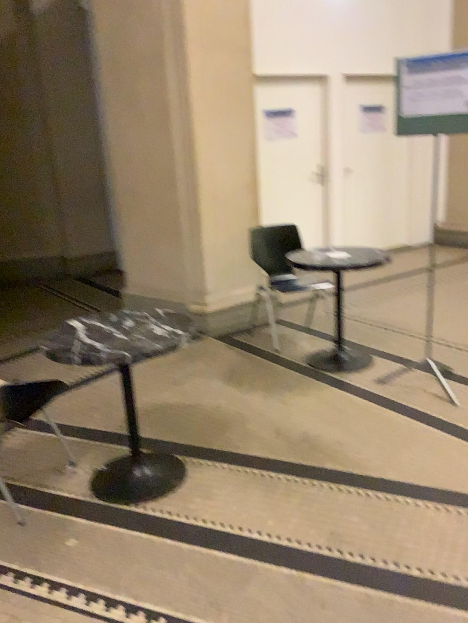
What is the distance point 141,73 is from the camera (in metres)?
4.52

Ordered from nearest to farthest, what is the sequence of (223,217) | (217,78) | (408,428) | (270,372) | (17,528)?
1. (17,528)
2. (408,428)
3. (270,372)
4. (217,78)
5. (223,217)

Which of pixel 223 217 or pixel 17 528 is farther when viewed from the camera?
pixel 223 217

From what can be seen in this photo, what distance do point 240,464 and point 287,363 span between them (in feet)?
4.35

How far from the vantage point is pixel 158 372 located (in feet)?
13.3

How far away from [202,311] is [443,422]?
7.34ft

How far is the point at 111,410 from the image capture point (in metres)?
3.48

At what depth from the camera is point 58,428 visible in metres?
3.27

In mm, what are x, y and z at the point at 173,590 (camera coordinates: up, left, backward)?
(-958, 209, -2133)

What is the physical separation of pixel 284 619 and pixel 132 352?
3.87ft

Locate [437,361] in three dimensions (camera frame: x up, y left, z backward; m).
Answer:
(-0.33, -1.34, -4.09)

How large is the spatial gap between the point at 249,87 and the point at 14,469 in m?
3.24

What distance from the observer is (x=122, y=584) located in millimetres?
2181

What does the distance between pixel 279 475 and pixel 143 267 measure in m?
2.56

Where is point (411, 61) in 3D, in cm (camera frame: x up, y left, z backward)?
(130, -92, -326)

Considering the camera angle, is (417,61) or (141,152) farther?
(141,152)

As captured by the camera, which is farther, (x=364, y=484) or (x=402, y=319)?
(x=402, y=319)

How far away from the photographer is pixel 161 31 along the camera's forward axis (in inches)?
176

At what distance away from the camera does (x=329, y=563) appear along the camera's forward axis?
2.19 metres

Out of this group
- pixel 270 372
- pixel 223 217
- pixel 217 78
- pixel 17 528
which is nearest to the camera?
pixel 17 528

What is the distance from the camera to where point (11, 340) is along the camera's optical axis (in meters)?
4.54

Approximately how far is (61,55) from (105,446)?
3258mm

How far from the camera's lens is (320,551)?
2258 mm
